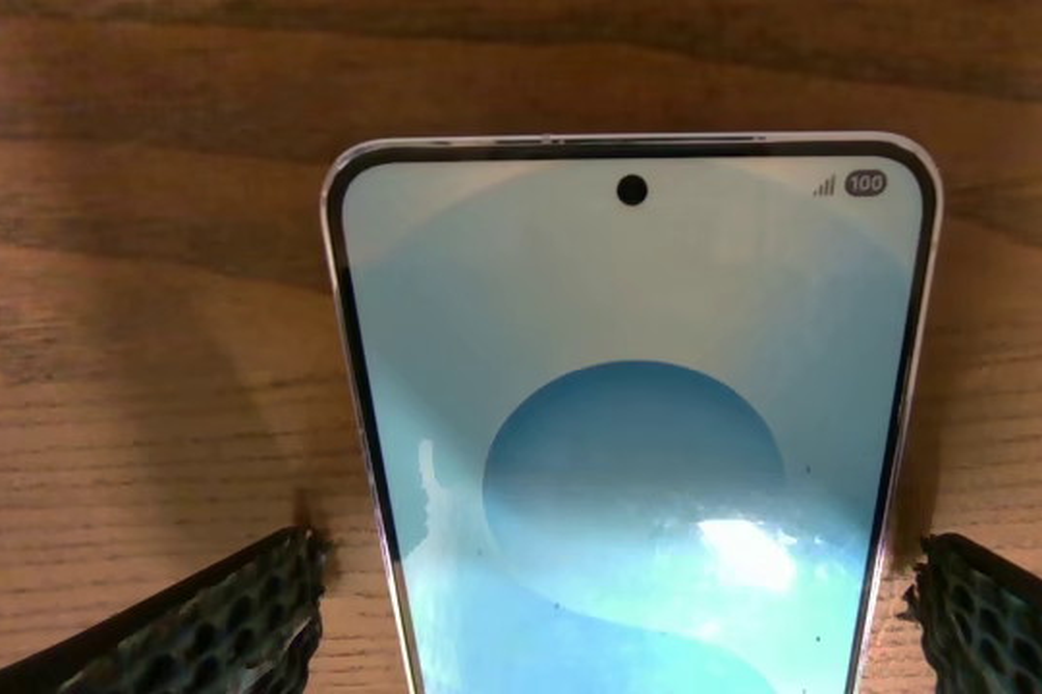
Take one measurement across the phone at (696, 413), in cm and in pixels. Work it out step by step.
True size ≈ 7.2 cm
Edge pixels: (359, 413), (905, 413)
Size in pixels = 905 - 359 = 546 px
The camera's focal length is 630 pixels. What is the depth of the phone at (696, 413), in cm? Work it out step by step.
Distance = focal length * true size / size in pixels = 630 * 7.2 / 546 = 8.3 cm
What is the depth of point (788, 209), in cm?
7.4
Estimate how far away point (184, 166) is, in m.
0.074
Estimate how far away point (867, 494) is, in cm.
8.7
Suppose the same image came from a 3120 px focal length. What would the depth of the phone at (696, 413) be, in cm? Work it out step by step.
Distance = focal length * true size / size in pixels = 3120 * 7.2 / 546 = 41.1 cm
